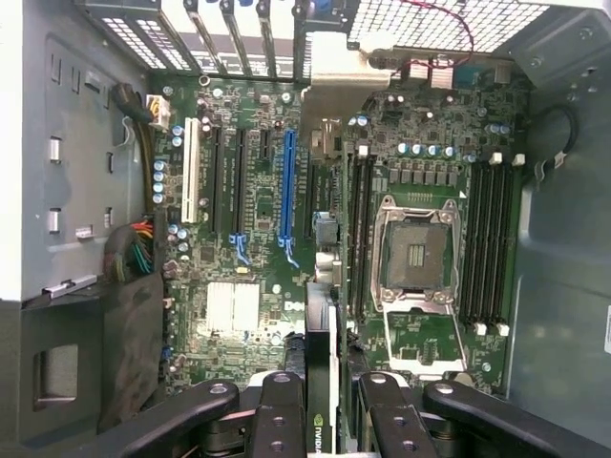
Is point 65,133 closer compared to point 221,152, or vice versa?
point 65,133

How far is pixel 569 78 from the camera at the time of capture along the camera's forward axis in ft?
0.837

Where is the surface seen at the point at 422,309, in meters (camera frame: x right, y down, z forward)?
(0.103, 0.067, 0.327)

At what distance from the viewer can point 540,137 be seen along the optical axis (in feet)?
1.017

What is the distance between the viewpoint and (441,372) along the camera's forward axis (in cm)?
29.0

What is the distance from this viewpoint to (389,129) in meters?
0.324

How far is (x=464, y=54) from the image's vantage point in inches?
11.37

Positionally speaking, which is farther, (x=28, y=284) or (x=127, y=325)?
(x=127, y=325)

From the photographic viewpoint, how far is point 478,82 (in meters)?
0.321

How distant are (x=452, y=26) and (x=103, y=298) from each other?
0.911ft

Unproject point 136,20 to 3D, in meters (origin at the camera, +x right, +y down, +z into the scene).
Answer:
(-0.101, -0.127, 0.222)

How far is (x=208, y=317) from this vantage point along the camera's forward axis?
0.321 metres

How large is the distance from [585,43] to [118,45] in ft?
0.974

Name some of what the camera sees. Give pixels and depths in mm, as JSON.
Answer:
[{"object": "gpu", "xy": [321, 358], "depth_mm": 129}, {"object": "open CPU socket", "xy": [419, 252], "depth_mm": 331}]

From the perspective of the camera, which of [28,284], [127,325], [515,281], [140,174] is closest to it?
[28,284]

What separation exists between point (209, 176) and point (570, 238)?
0.287 meters

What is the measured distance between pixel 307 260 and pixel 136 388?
16.4 cm

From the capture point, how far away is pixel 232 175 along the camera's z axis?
1.057ft
